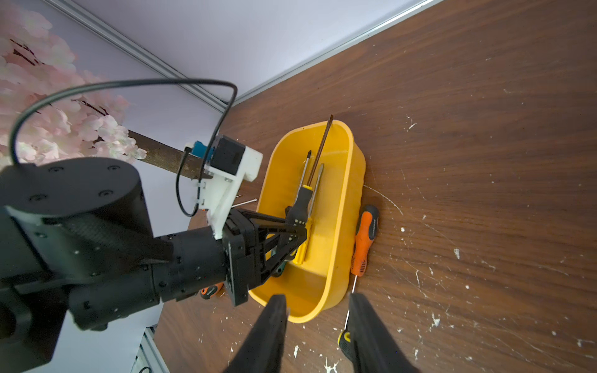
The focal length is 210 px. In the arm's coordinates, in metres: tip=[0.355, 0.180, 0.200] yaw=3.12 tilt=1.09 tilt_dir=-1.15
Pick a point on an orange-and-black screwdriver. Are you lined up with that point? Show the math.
Orange-and-black screwdriver: pixel (370, 213)
Where the gripper would land if lowered straight down: (419, 305)
Error right in the image ≈ -0.030 m
Error up in the image ≈ 0.096 m
Image right, in the arm's axes = (cos(yaw), sin(yaw)) = (cos(3.12), sin(3.12)) = (-1.000, 0.022)
Image up, in the arm's axes = (-sin(yaw), cos(yaw)) = (-0.022, -1.000)
Move = error right × image right + error up × image up = -0.030 × (-1.000, 0.022) + 0.096 × (-0.022, -1.000) = (0.028, -0.097) m
New position = tip + move = (0.355, 0.180) + (0.028, -0.097) = (0.383, 0.083) m
Length of the move = √(0.028² + (-0.097)²) = 0.101 m
Lined up (within 0.02 m)? 0.101 ≥ 0.02, so no
